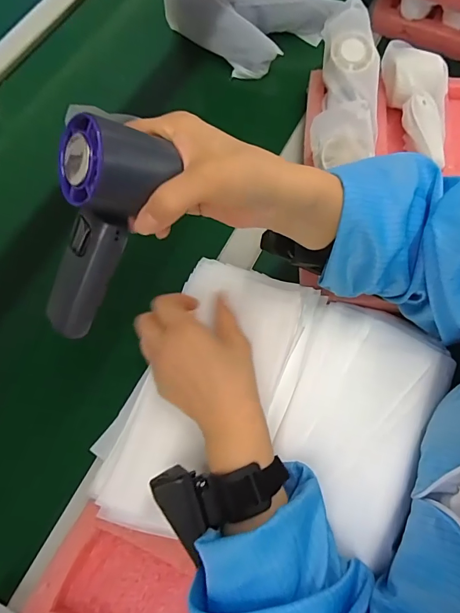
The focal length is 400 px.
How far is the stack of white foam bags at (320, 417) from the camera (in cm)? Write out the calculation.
Opposite edges: (91, 449), (394, 550)
True size ≈ 30.2 cm
Apparent size = √((394 − 91)² + (550 − 449)²) = 319 px
Distance = focal length × true size / apparent size = 400 × 30.2 / 319 = 37.9 cm
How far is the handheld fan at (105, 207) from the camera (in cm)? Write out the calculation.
Opposite edges: (165, 139), (54, 329)
True size ≈ 14.3 cm
Apparent size = √((165 − 54)² + (329 − 139)²) = 220 px
Distance = focal length × true size / apparent size = 400 × 14.3 / 220 = 26.0 cm
